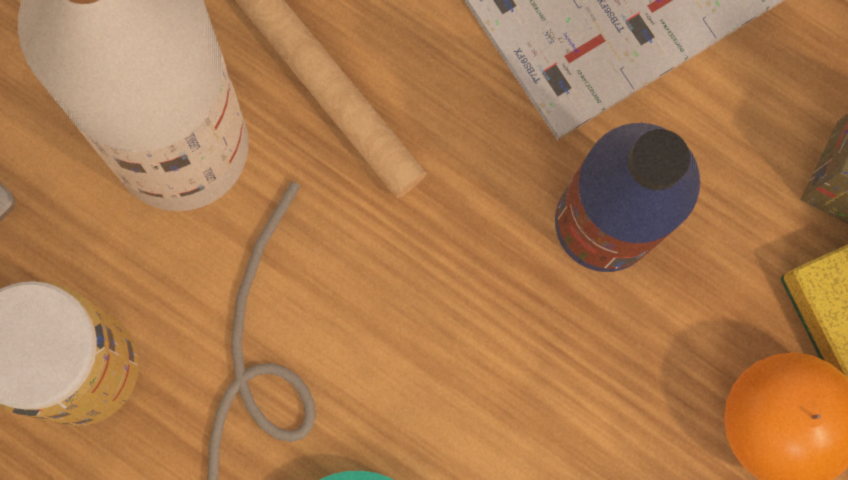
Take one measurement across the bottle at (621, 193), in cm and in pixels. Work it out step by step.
Real span ~ 6.2 cm
Edge pixels: (586, 158), (665, 237)
Span in the image = sqrt((665 - 586)**2 + (237 - 158)**2) = 112 px
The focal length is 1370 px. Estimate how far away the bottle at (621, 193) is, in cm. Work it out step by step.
Depth = focal length * real span / span in the image = 1370 * 6.2 / 112 = 75.8 cm
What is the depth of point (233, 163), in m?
0.838
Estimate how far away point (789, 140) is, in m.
0.892
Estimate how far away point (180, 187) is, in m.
0.807
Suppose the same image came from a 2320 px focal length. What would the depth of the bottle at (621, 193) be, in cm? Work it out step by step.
Depth = focal length * real span / span in the image = 2320 * 6.2 / 112 = 128.4 cm
